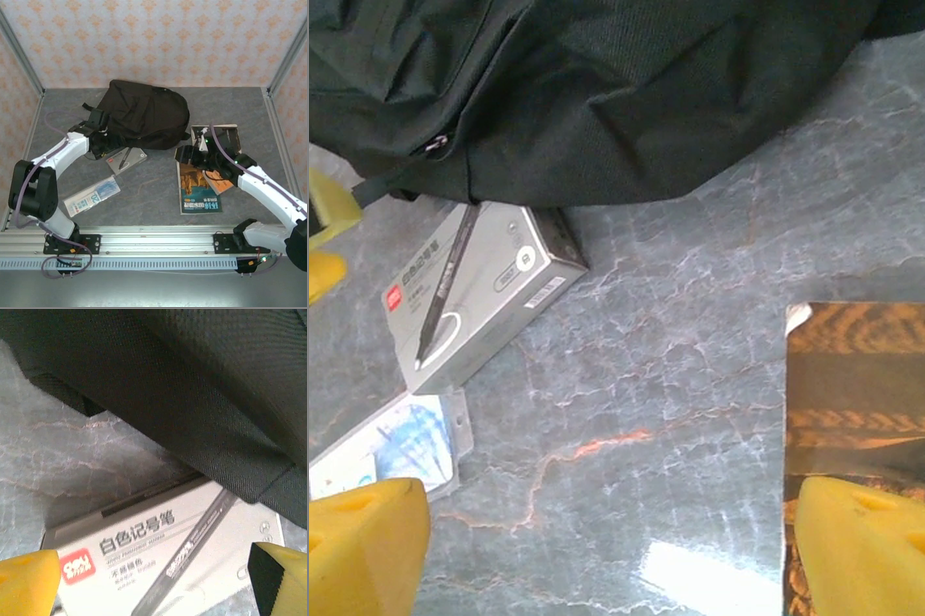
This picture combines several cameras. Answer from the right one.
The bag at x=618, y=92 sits 160 mm from the gripper's fingertips.
